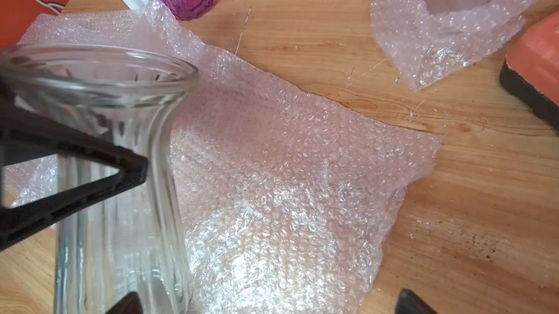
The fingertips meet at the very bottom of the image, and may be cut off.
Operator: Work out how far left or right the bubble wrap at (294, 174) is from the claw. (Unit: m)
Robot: right: 0.024
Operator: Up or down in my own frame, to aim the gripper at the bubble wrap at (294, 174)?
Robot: down
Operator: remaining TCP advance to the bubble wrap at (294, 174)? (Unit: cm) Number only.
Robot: 18.1
